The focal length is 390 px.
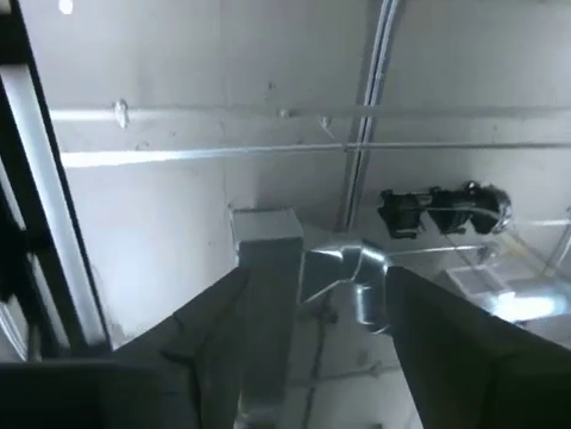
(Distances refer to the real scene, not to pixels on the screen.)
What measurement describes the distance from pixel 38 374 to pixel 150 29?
478 mm

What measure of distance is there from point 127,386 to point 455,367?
0.060m

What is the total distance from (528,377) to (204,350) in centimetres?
4.8

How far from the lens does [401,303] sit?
9.3cm

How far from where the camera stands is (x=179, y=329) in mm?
67

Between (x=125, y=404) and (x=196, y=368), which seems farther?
(x=196, y=368)

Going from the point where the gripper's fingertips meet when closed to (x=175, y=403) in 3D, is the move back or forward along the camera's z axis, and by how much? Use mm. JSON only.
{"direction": "back", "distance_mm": 61}

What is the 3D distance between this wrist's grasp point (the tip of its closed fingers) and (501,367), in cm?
5.5

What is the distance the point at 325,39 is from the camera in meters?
0.486

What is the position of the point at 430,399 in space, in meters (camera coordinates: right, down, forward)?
(0.031, 0.039, 0.080)

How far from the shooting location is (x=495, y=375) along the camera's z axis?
0.060 m

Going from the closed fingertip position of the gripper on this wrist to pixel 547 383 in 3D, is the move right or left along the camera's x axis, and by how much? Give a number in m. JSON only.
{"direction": "right", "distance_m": 0.024}

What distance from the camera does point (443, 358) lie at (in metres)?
0.075

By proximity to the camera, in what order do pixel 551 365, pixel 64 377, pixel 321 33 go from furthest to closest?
pixel 321 33 → pixel 551 365 → pixel 64 377

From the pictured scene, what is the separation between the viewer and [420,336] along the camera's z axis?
0.276 ft

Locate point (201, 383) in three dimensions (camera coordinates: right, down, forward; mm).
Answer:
(-13, 26, 58)

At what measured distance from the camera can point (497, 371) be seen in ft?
0.195

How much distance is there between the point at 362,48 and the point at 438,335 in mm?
493

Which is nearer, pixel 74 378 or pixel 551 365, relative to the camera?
pixel 74 378

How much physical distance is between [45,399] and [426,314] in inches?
2.75

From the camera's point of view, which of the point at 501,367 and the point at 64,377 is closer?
the point at 64,377

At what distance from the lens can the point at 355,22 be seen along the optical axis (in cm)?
48.2

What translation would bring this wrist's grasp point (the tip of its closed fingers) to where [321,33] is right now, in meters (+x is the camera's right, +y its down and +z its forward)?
(0.035, -0.245, 0.371)

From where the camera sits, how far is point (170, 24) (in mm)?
438

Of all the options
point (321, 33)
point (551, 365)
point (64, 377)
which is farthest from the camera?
point (321, 33)

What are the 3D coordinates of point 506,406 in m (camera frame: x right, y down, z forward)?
(0.034, 0.029, 0.058)

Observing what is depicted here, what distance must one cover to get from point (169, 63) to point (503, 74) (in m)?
0.476
